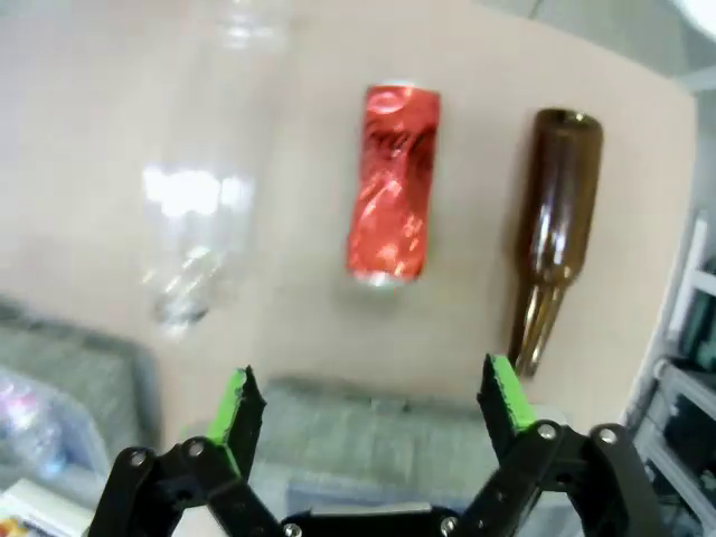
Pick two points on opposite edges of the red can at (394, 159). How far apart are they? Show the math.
Actual size ≈ 13.0 cm
Opposite edges: (383, 282), (402, 86)
Size in pixels = √((402 - 383)² + (282 - 86)²) = 197 px
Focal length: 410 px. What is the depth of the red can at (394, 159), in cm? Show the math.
Depth = focal length × actual size / size in pixels = 410 × 13.0 / 197 = 27.1 cm
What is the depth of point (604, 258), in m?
0.27
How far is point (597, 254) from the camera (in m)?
0.27
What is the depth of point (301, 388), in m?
0.33
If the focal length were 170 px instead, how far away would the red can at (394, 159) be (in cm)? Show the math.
Depth = focal length × actual size / size in pixels = 170 × 13.0 / 197 = 11.2 cm
